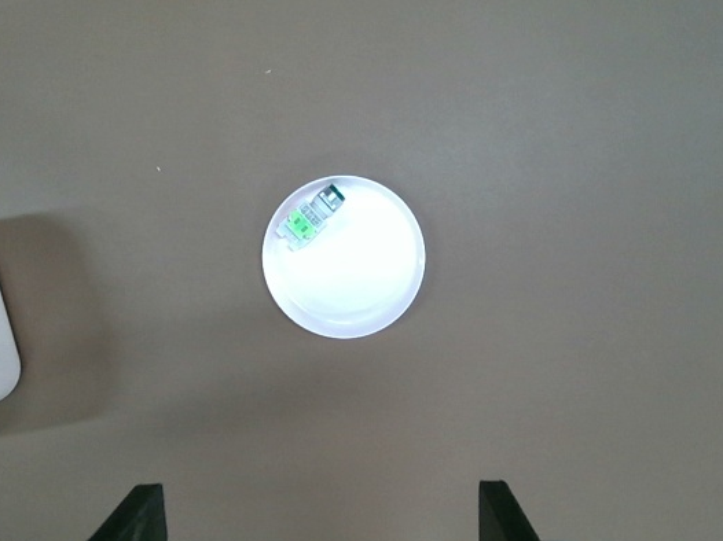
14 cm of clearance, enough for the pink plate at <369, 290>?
No
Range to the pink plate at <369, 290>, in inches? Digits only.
24.4
